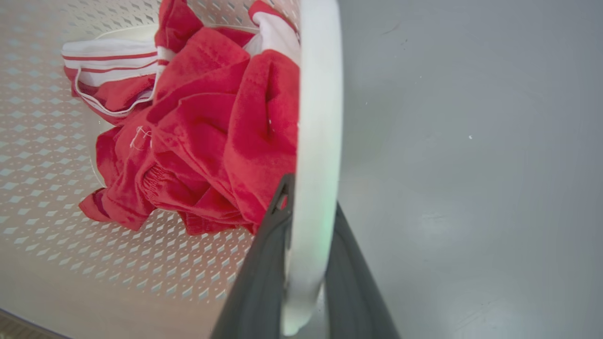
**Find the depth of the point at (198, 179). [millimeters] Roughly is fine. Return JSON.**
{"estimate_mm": 167}

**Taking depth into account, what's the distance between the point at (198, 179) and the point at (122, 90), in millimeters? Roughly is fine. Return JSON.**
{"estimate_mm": 137}

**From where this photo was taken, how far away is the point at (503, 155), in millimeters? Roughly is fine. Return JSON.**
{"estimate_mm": 208}

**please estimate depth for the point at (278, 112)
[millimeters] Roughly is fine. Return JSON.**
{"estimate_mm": 141}

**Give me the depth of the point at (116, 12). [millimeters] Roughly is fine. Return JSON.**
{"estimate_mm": 216}

